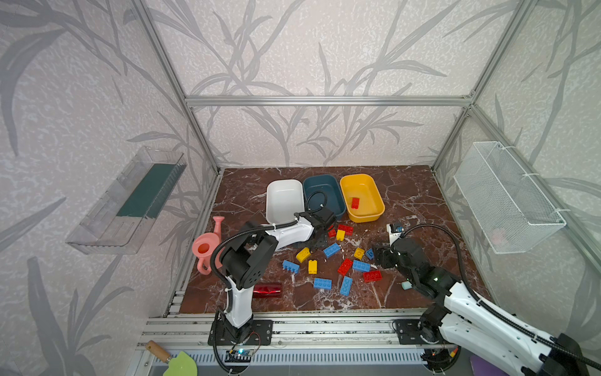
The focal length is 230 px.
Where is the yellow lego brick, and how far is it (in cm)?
(312, 265), 87.0 cm
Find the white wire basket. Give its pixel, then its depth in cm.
(511, 219), 77.7 cm
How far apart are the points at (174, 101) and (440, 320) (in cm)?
119.3
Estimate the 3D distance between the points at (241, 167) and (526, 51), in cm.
123.7
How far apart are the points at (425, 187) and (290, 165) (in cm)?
70.3
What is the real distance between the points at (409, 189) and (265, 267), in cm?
87.0
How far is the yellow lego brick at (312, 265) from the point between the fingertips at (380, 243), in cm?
26.6
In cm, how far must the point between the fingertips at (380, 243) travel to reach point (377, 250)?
10.0
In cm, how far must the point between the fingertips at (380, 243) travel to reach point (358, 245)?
14.0
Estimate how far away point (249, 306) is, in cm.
62.5
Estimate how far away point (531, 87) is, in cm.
72.5
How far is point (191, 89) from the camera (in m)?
0.934
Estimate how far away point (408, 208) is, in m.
1.070
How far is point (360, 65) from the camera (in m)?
0.878
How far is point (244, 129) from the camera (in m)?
1.087
